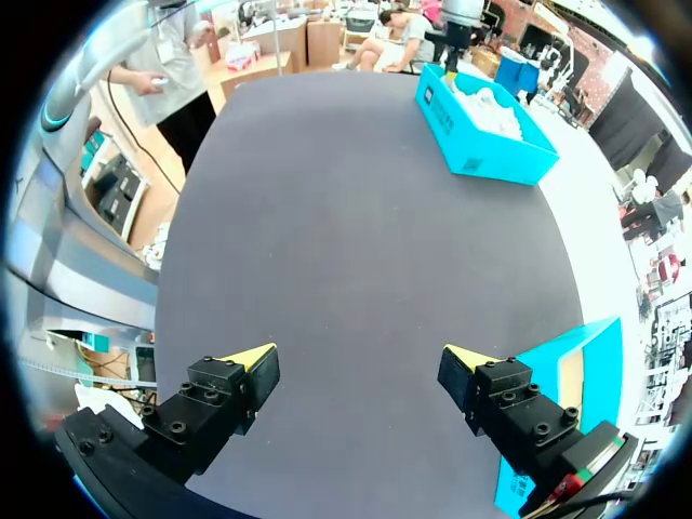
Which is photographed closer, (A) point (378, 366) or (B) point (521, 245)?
(A) point (378, 366)

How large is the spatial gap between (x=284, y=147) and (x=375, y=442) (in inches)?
24.12

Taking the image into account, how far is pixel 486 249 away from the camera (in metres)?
0.402

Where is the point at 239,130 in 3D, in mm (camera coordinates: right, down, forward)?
(-336, -375, 482)

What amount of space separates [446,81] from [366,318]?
2.402 feet

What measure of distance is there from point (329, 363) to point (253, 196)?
344mm

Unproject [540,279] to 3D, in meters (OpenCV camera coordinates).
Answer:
(0.396, 0.030, 0.391)

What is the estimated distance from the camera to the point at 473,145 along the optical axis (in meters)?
0.375

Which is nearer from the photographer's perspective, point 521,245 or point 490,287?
point 490,287

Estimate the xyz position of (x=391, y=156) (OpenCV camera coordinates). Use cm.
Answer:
(6.9, -24.6, 46.6)

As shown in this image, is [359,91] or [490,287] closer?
[490,287]

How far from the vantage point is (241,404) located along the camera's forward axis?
0.217ft

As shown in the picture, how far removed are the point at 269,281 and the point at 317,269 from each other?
0.082 m

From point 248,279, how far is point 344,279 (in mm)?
163

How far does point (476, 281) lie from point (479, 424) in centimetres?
35.5

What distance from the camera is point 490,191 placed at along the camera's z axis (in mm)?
458

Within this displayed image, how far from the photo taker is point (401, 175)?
446 millimetres

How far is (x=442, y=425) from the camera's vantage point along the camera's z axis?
287 mm

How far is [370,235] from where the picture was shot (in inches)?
15.44

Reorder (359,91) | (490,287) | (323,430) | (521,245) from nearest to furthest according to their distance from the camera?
1. (323,430)
2. (490,287)
3. (521,245)
4. (359,91)

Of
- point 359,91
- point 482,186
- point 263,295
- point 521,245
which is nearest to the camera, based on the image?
point 263,295

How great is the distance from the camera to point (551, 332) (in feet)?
1.150

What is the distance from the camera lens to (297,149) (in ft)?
1.500
